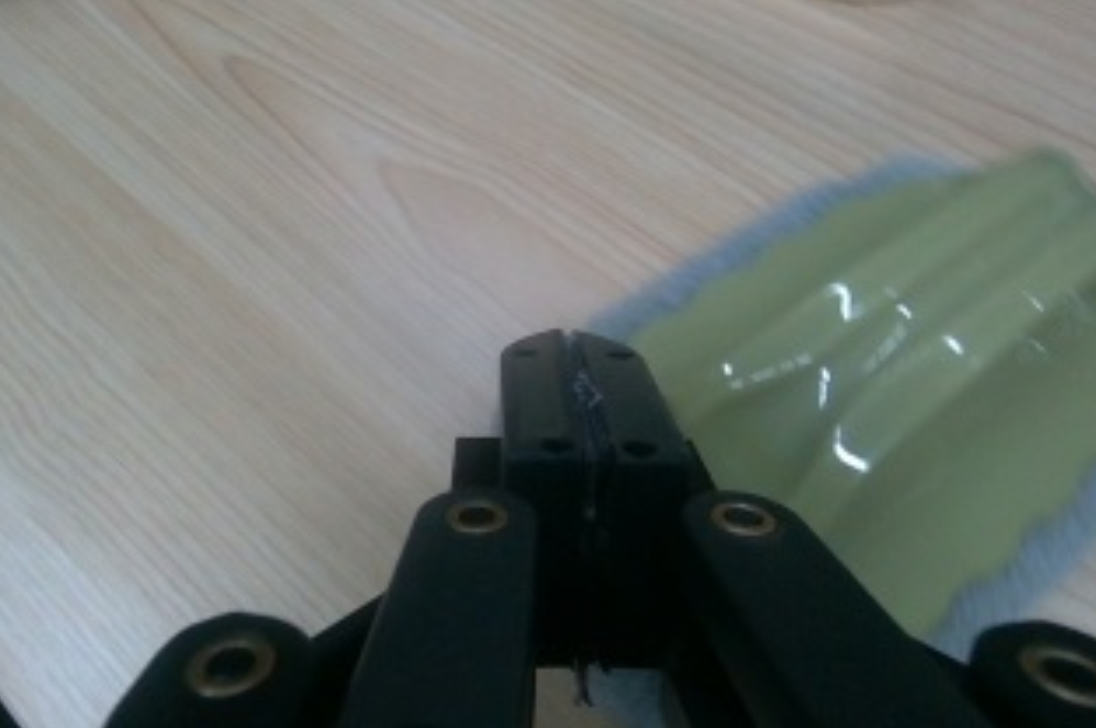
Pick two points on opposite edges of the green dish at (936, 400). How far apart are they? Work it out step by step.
Physical size ≈ 7.4 cm
Edges: (821, 221), (1070, 496)
Size in the image = √((1070 - 821)² + (496 - 221)²) = 371 px
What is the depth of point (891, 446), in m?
0.131
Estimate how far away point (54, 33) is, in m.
0.208
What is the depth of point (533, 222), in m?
0.177
